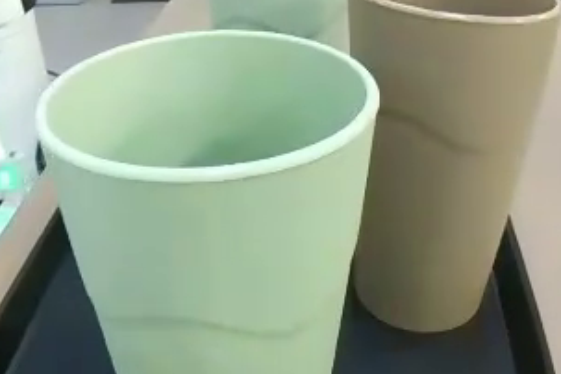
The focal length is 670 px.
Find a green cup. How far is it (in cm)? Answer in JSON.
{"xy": [221, 115], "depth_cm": 20.7}
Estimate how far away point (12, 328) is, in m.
0.320
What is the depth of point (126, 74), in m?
0.192
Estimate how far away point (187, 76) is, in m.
0.200
